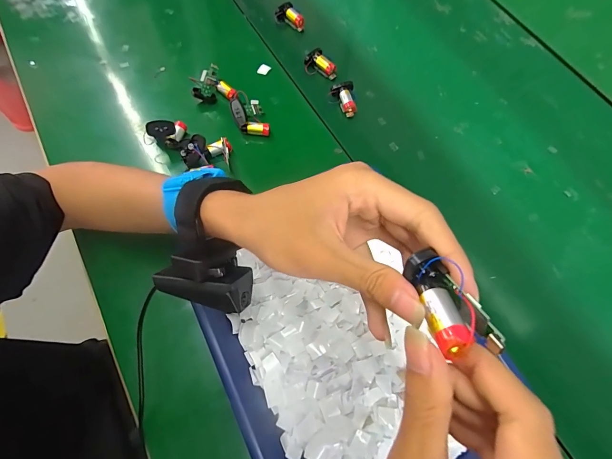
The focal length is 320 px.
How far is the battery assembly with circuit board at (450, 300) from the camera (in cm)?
15.1
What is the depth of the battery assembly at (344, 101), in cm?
46.6
